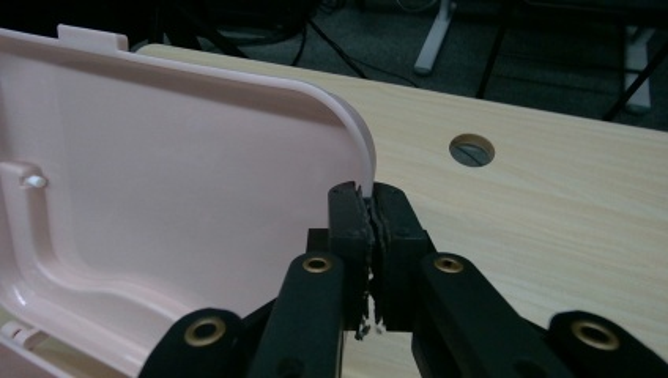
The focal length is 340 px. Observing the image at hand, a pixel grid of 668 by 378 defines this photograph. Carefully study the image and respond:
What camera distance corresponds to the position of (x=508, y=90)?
1.30 metres

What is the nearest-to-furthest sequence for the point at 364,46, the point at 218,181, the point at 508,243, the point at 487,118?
the point at 218,181, the point at 508,243, the point at 487,118, the point at 364,46

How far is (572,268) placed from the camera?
0.998 feet

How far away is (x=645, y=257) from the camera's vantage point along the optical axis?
303mm

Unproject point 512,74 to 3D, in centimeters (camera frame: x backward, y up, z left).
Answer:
(-134.7, 45.0, -71.0)

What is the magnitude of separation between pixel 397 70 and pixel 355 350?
132.7 centimetres

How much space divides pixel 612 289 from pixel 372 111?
30.2 cm

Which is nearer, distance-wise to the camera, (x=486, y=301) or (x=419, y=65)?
(x=486, y=301)

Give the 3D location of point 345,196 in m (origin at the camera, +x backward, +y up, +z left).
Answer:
(-0.099, -0.002, -0.004)

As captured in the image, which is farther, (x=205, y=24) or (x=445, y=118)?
(x=205, y=24)

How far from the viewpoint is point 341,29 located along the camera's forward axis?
162.3 cm

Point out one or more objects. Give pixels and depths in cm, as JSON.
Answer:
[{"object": "lid", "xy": [174, 172], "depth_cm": 17.8}]

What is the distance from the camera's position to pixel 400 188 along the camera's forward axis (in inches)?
14.52

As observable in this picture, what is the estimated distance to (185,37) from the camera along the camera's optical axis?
4.646 feet

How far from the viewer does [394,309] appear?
79 millimetres

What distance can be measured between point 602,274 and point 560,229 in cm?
5.0

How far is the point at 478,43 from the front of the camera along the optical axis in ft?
4.82

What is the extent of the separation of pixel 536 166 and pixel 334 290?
0.38 m
